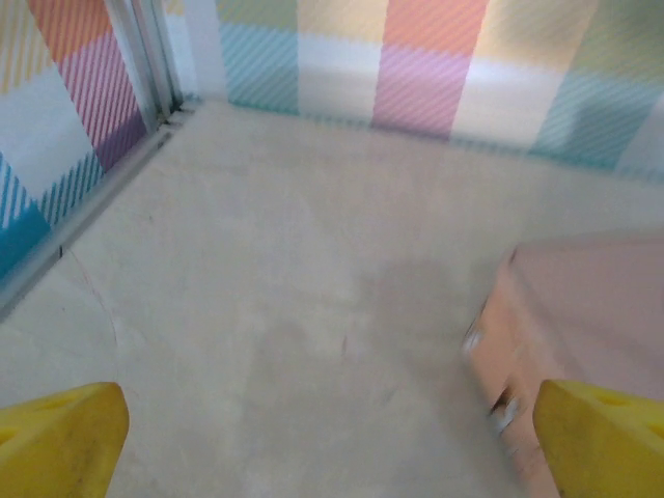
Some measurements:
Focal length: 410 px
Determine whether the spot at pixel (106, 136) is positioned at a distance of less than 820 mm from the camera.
yes

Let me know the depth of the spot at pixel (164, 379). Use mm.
Its depth is about 245 mm.

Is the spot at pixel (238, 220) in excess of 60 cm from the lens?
no

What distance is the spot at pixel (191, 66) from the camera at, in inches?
Its depth is about 18.3 in.

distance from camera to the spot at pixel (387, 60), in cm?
The spot at pixel (387, 60) sits about 40.7 cm away.

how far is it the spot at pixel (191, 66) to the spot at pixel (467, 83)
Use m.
approx 0.306 m

